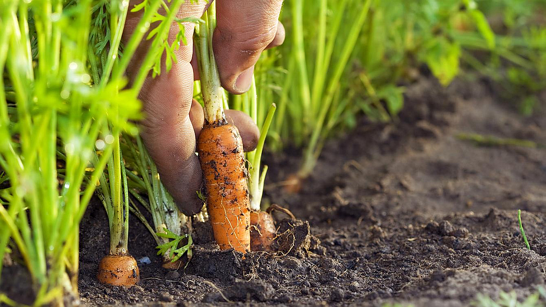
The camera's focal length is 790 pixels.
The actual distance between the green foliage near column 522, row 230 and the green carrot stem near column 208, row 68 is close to 13 centimetres.
